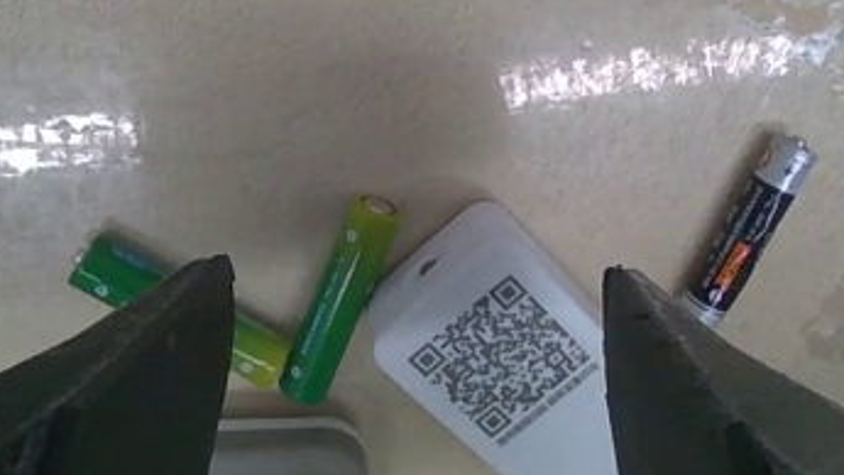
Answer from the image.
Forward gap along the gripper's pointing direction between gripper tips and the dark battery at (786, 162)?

4.0 centimetres ahead.

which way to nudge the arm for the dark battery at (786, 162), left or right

Going by the photo, right.

